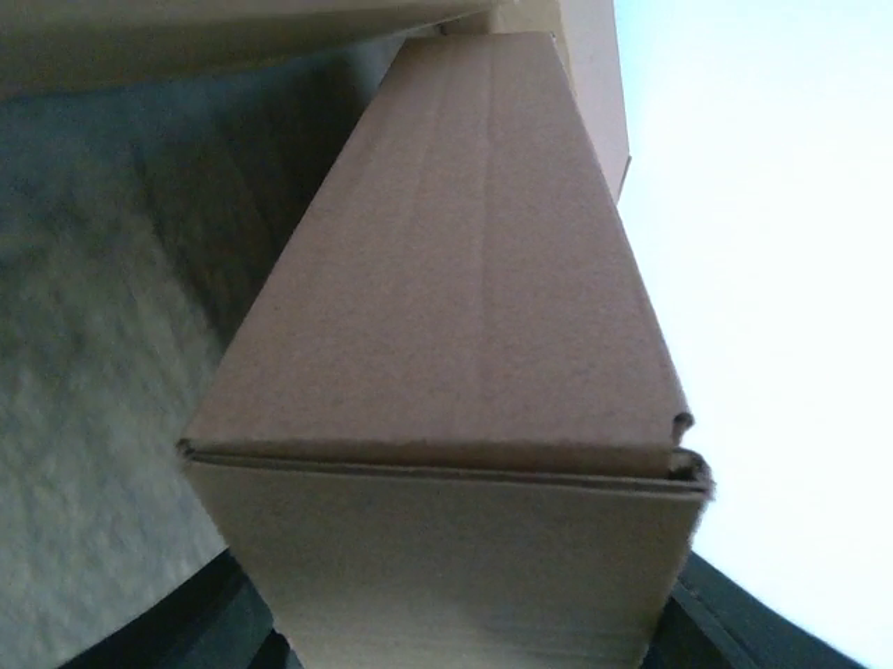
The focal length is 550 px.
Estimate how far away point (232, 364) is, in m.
0.063
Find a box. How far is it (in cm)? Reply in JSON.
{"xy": [436, 460], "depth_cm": 5.4}
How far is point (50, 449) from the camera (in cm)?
11.5
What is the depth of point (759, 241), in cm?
35.2
